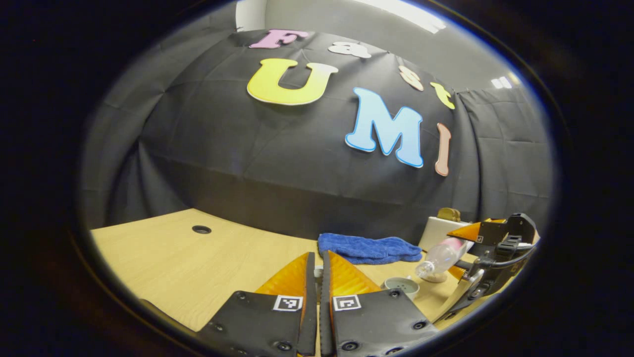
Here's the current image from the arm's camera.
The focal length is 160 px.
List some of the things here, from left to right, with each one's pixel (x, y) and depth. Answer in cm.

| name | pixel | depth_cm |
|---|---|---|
| yellow letter U | [263, 86] | 47.0 |
| blue towel | [356, 250] | 40.9 |
| blue letter M | [372, 110] | 57.1 |
| white box | [436, 229] | 49.1 |

